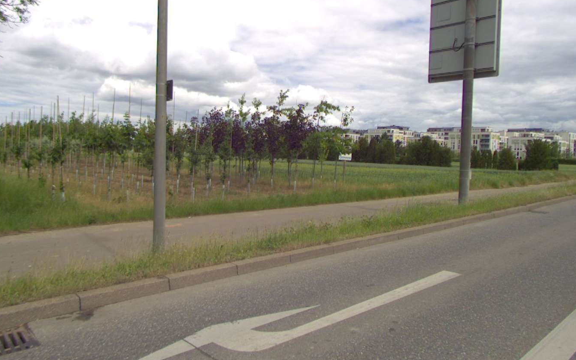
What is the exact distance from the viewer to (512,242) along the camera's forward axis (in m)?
8.36

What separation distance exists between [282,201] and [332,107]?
1133cm

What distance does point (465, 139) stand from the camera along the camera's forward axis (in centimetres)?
1445

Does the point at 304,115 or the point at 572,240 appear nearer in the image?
the point at 572,240

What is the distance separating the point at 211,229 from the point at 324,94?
17.4m

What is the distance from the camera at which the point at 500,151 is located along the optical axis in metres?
77.4

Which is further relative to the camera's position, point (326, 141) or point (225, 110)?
point (225, 110)

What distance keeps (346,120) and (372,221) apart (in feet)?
56.9

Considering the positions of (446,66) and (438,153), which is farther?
(438,153)

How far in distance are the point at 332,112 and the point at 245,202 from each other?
1242 centimetres

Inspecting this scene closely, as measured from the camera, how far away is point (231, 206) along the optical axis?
49.6 feet

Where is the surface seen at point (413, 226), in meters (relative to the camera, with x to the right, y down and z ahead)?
(2.47, 0.89, 8.98)

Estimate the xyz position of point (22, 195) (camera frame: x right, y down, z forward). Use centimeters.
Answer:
(-905, 53, 1366)

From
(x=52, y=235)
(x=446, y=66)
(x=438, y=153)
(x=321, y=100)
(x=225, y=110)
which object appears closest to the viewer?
(x=52, y=235)

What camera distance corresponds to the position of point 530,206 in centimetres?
1413

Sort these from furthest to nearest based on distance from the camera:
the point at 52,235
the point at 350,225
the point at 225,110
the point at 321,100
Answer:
the point at 225,110 > the point at 321,100 > the point at 52,235 > the point at 350,225

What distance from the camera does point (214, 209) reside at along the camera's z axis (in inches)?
569

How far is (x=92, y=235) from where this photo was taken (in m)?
9.50

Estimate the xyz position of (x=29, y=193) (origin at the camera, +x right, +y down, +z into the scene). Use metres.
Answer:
(-8.69, 0.46, 13.48)

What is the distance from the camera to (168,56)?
624 cm

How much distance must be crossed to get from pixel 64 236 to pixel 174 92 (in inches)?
208

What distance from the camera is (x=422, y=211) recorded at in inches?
426

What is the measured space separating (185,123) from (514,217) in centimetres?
2009
